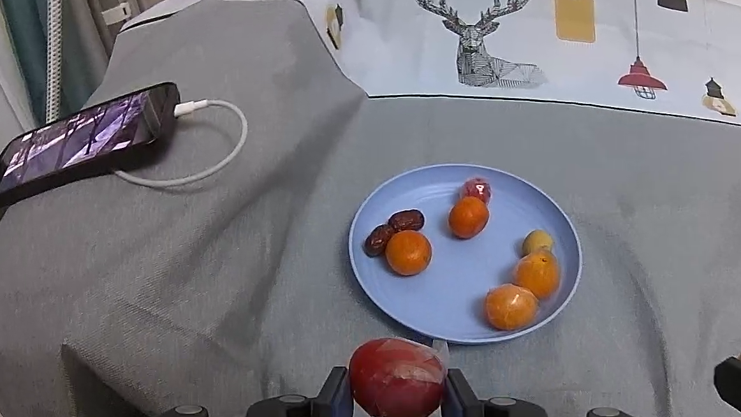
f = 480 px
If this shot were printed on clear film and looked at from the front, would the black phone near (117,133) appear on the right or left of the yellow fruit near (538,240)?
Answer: left
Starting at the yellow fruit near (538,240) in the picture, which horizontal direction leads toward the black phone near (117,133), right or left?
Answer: left
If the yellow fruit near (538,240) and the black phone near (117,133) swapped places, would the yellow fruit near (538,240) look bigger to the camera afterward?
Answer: yes
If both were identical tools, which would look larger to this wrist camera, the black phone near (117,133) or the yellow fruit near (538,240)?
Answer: the black phone
